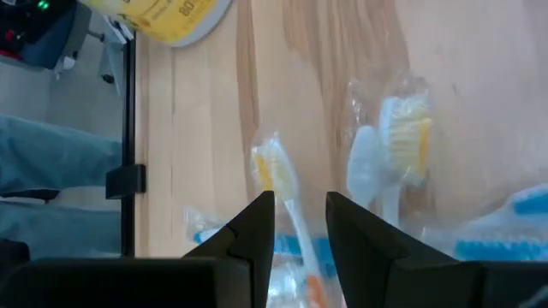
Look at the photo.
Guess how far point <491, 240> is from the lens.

Around 10.4 centimetres.

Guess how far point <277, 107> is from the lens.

Around 17.0 centimetres.

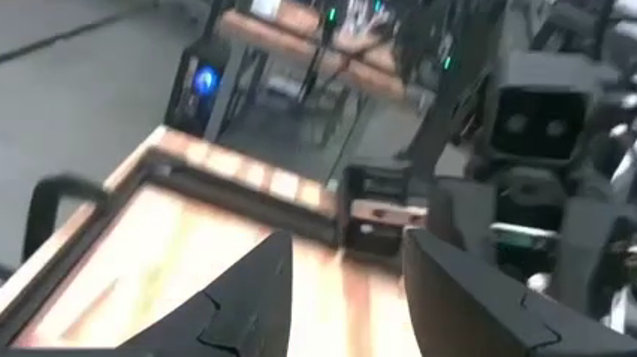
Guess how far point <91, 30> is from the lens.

Around 355.7 centimetres.

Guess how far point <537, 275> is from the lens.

Around 25.6 centimetres.

